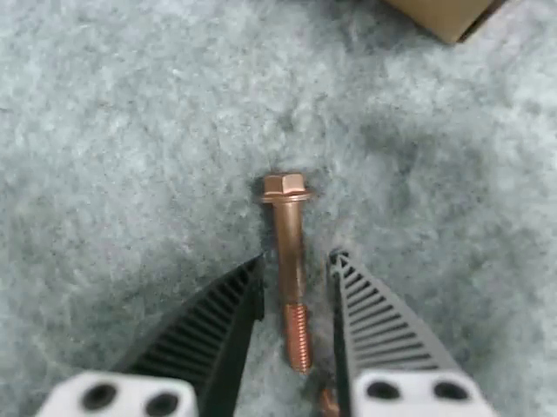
distance camera to the carpet at (121, 114) = 15.0 cm
the bolt at (285, 228) observed depth = 13.8 cm
nearest to cam (the surface at (369, 332)|the surface at (534, 104)) = The surface at (369, 332)
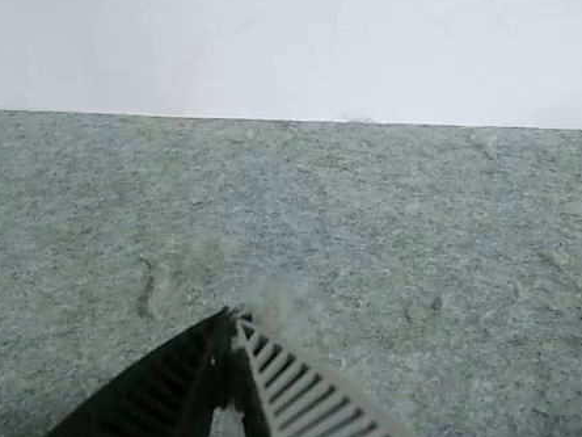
distance camera to the grey mat at (437, 261) = 32.3 cm
the surface at (438, 135) observed depth = 43.8 cm
nearest to cam (the surface at (7, 415)|the surface at (468, 100)) = The surface at (7, 415)
